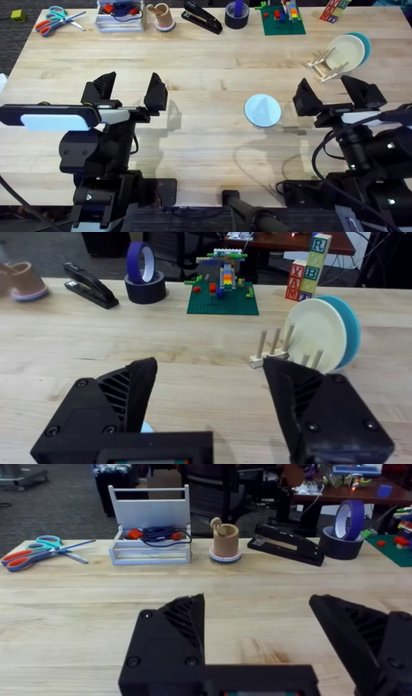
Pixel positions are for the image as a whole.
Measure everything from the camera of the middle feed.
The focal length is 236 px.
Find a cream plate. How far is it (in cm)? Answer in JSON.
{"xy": [316, 332], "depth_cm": 34.5}
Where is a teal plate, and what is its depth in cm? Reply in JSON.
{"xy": [345, 322], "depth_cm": 32.3}
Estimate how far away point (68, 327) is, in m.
0.486
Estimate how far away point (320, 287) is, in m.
0.623
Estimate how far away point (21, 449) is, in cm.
29.0
